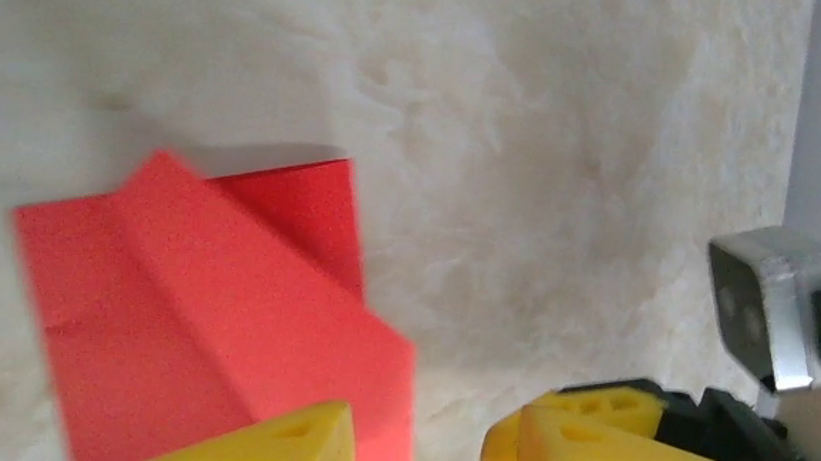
1. I need to know whether the red paper at <192, 327> is less than 3.9 cm from the hand's fingertips. (Y/N)
N.
